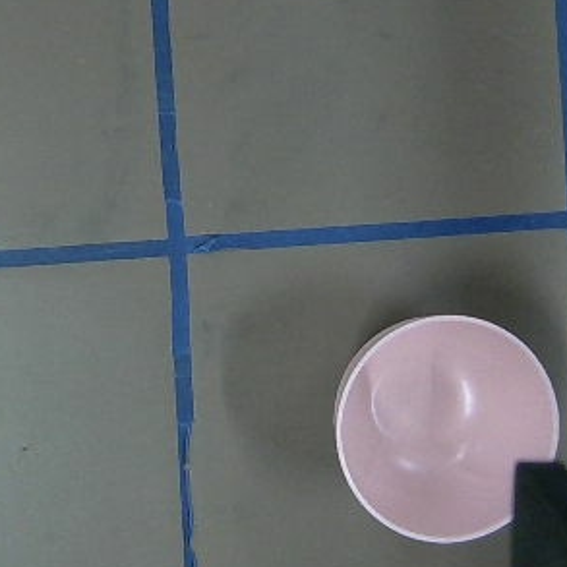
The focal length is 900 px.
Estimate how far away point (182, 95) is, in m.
0.51
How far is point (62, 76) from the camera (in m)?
0.51
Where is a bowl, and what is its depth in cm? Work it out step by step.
Location: (444, 403)
Opposite edges: (377, 517), (507, 331)
Size in pixels = sqrt((507 - 377)^2 + (517 - 331)^2) = 227 px
Physical size: about 12.2 cm
Depth = focal length * physical size / size in pixels = 900 * 12.2 / 227 = 48.4 cm
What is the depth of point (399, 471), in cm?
50.9
